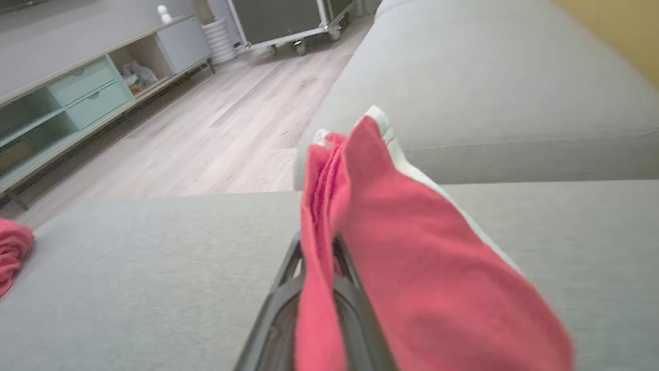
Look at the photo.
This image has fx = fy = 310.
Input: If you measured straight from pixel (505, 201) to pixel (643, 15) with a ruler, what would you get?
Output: roughly 0.543 m
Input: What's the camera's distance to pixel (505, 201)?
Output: 0.292 m from the camera.
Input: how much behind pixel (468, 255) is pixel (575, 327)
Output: 0.053 m farther.
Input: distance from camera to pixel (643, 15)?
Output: About 0.544 m.
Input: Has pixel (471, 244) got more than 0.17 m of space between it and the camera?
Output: No.
